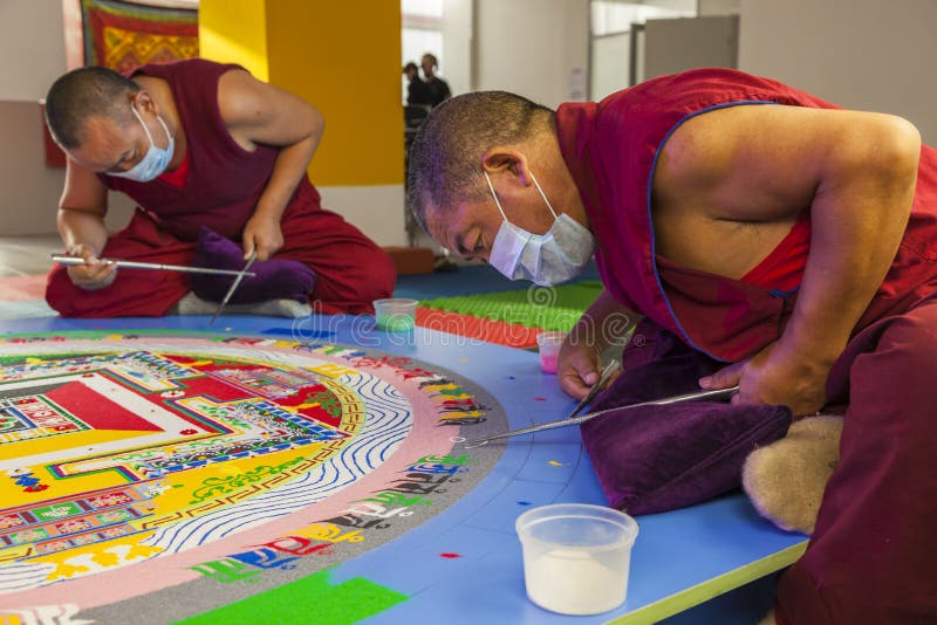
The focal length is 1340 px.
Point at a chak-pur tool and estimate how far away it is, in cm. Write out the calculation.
Position in the image: (594, 414)
Opposite edges: (465, 443), (737, 389)
Span in the image = √((737 - 465)² + (443 - 389)²) = 277 px
Actual span ≈ 33.0 cm
Distance = focal length × actual span / span in the image = 1340 × 33.0 / 277 = 159.6 cm
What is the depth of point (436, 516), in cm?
145.0
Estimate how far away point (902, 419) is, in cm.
130.4
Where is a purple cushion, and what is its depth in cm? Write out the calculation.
Position in the image: (672, 432)
Opposite edges: (583, 437), (790, 423)
Span in the image = √((790 - 583)² + (437 - 423)²) = 207 px
Actual span ≈ 22.5 cm
Distance = focal length × actual span / span in the image = 1340 × 22.5 / 207 = 145.7 cm
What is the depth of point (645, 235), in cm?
150.6
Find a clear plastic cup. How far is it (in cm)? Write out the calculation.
Position in the image: (576, 556)
Opposite edges: (517, 521), (627, 588)
Span in the image = √((627 - 517)² + (588 - 521)²) = 129 px
Actual span ≈ 12.1 cm
Distance = focal length × actual span / span in the image = 1340 × 12.1 / 129 = 125.7 cm
